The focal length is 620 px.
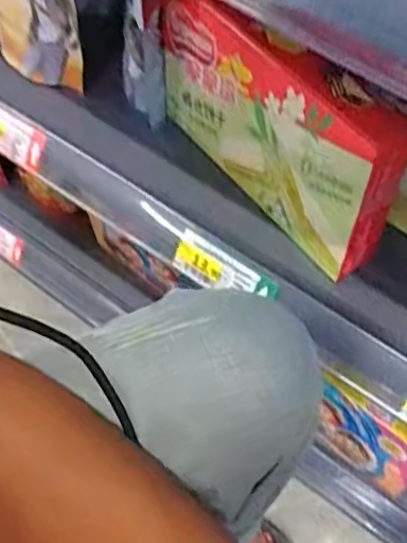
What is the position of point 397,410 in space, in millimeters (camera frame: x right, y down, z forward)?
(147, 105, 450)

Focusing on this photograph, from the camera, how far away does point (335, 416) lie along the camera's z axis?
0.614m

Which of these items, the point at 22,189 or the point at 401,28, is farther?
the point at 22,189

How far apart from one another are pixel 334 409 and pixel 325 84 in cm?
33.4

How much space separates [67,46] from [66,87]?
0.046 m

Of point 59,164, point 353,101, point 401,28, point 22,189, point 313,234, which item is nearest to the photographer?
point 401,28

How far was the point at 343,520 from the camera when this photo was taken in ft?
2.539

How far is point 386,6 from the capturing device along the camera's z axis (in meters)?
0.276

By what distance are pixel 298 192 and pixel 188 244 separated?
0.110m

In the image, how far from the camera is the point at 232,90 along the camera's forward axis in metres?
0.483

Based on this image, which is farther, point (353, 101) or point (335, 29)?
point (353, 101)

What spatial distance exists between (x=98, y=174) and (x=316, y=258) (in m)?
0.220

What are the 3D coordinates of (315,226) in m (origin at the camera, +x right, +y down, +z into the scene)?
(0.084, -0.033, 0.466)

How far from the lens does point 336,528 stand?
77.5 centimetres

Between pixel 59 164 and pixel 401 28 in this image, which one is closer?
pixel 401 28

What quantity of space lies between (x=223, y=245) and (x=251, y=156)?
0.245ft

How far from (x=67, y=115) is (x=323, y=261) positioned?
0.311m

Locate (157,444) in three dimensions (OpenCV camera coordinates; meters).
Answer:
(-0.022, 0.084, 0.294)

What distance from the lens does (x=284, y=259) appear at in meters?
0.502

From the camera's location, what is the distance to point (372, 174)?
1.298 feet

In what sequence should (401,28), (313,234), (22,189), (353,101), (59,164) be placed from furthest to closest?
(22,189) → (59,164) → (313,234) → (353,101) → (401,28)

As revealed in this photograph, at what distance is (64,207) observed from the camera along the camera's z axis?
0.874 m

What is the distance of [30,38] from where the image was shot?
0.585 meters
